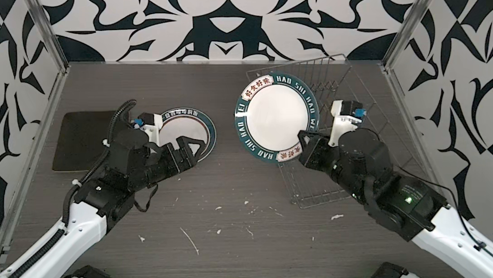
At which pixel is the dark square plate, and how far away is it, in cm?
(71, 125), 104.9 cm
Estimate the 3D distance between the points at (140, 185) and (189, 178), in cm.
31.7
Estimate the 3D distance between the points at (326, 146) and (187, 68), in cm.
73.7
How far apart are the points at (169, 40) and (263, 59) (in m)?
0.359
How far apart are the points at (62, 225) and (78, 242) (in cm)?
3.5
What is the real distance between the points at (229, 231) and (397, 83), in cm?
83.6
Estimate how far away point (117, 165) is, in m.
0.605
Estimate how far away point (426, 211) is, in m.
0.495
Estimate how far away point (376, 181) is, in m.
0.523
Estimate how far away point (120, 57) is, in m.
1.276
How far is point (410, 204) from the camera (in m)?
0.501
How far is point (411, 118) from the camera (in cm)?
116.2
